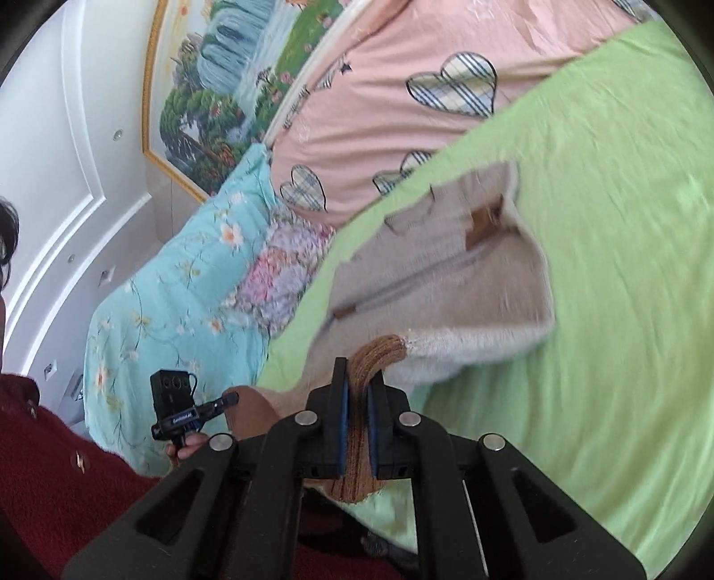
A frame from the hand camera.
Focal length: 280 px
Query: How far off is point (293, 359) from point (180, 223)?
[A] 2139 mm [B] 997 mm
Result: A
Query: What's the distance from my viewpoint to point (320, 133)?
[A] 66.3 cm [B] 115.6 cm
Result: A
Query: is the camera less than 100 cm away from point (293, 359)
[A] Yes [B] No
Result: A
